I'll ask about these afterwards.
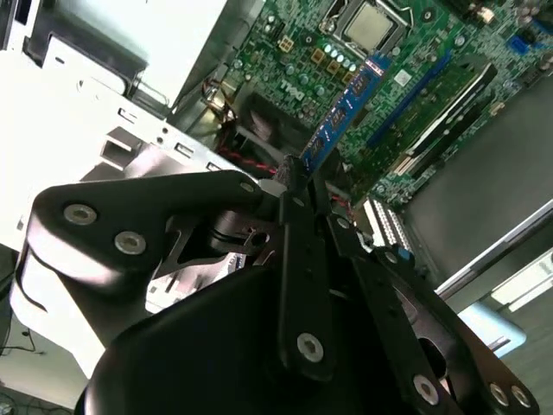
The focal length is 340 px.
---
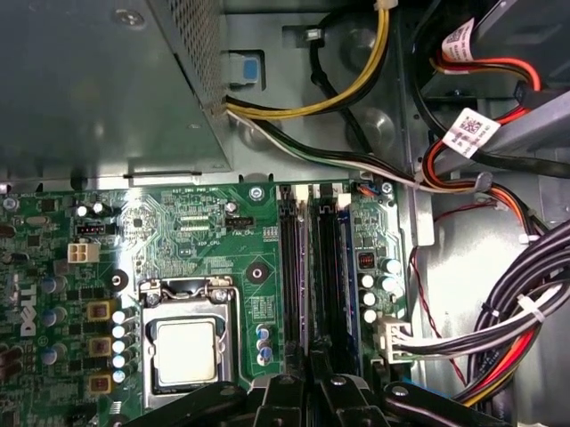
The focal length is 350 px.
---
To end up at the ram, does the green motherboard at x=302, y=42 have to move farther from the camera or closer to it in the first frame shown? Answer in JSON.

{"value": "closer"}

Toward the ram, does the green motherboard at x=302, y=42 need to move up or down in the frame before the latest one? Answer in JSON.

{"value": "down"}

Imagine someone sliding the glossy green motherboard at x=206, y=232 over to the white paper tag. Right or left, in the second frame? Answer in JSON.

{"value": "right"}

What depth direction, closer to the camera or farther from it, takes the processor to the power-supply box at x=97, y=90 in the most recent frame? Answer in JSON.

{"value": "closer"}

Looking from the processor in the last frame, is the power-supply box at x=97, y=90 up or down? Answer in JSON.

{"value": "up"}

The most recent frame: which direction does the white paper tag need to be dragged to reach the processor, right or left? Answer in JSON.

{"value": "left"}

